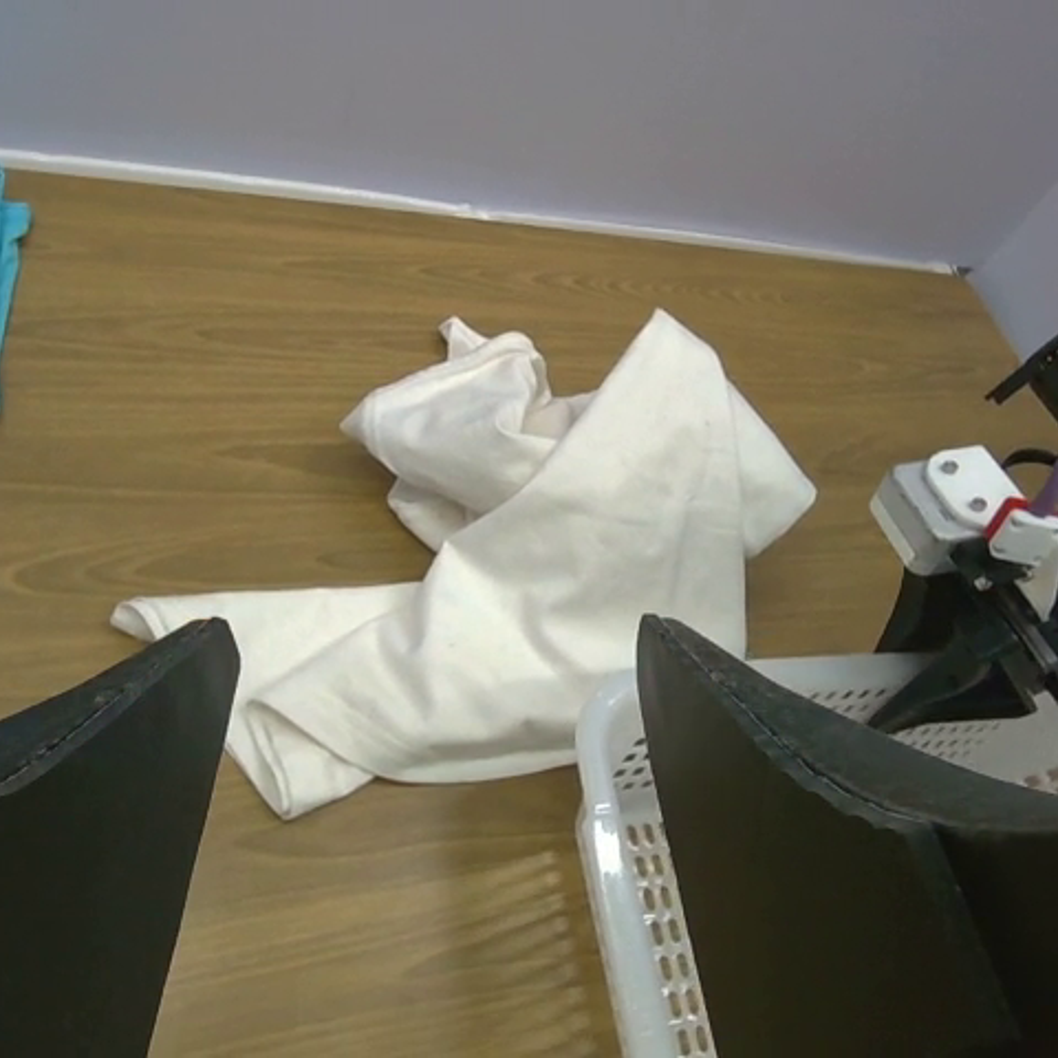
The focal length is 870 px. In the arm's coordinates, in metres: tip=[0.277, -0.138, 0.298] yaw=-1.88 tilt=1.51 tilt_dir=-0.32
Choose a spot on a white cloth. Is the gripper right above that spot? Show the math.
White cloth: pixel (578, 516)
Going straight down, the gripper lands at: (264, 947)
Offset right in the picture ≈ 0.122 m
Offset up in the picture ≈ 0.191 m
Picture right, in the arm's axes = (cos(yaw), sin(yaw)) = (cos(-1.88), sin(-1.88)) = (-0.304, -0.953)
Picture up, in the arm's axes = (-sin(yaw), cos(yaw)) = (0.953, -0.304)
Move = offset right × picture right + offset up × picture up = 0.122 × (-0.304, -0.953) + 0.191 × (0.953, -0.304) = (0.145, -0.174) m
Goal = tip + move = (0.277, -0.138) + (0.145, -0.174) = (0.422, -0.312) m
Length of the move = √(0.145² + (-0.174)²) = 0.226 m
Lined up (within 0.02 m)? 0.226 ≥ 0.02, so no
